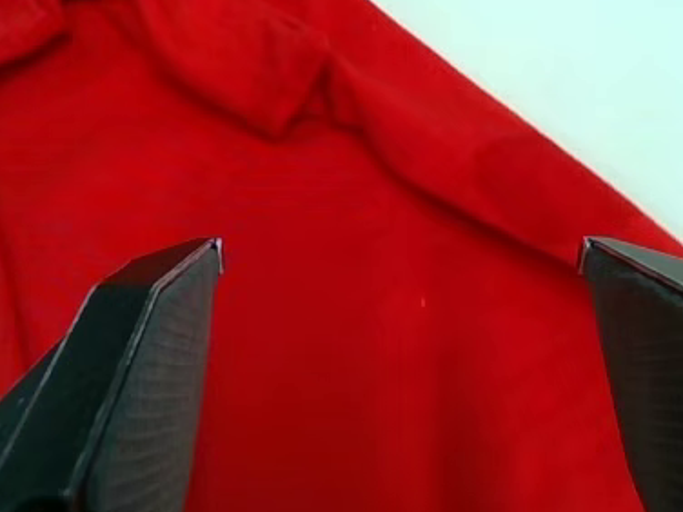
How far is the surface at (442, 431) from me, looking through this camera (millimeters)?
about 161 millimeters

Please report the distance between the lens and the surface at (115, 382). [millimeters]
about 66 millimeters

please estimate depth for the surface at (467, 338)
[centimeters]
about 17.4 centimeters

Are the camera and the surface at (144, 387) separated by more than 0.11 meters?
no

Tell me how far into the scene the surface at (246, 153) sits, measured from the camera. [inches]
about 8.5 inches

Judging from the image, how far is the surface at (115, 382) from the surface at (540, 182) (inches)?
about 5.9 inches

